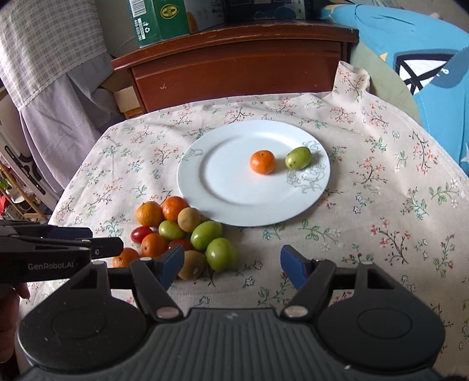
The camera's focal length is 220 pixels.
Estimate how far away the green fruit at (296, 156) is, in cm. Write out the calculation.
Actual span ≈ 2.6 cm
Opposite edges: (293, 149), (303, 168)
Span in the image = √((303 − 293)² + (168 − 149)²) = 21 px
Distance from the camera = focal length × actual span / span in the image = 220 × 2.6 / 21 = 27.2 cm
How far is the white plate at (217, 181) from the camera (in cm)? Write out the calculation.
Actual span ≈ 19.9 cm
Opposite edges: (177, 178), (330, 168)
Span in the image = √((330 − 177)² + (178 − 168)²) = 153 px
Distance from the camera = focal length × actual span / span in the image = 220 × 19.9 / 153 = 28.6 cm
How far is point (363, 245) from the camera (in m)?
0.193
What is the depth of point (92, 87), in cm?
47.8
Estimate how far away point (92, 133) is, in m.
0.533
